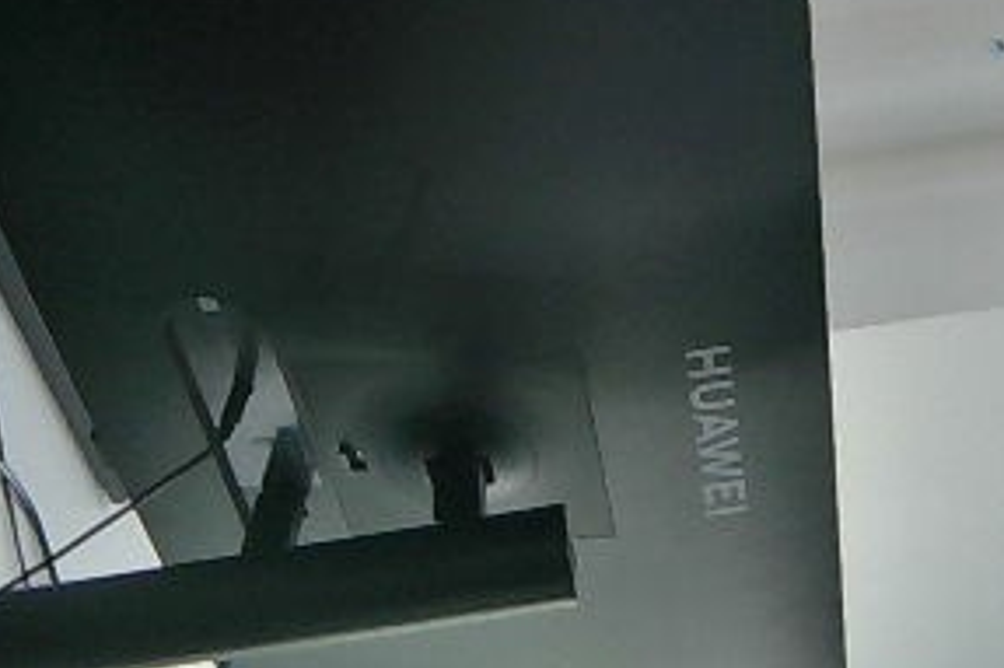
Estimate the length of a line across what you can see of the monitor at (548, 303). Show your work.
Physical size ≈ 31.2 cm
Endpoints: (53, 334), (821, 287)
Size in the image = √((821 - 53)² + (334 - 287)²) = 769 px
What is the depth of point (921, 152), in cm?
225.5
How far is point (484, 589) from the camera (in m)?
0.62
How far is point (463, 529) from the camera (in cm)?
63.6
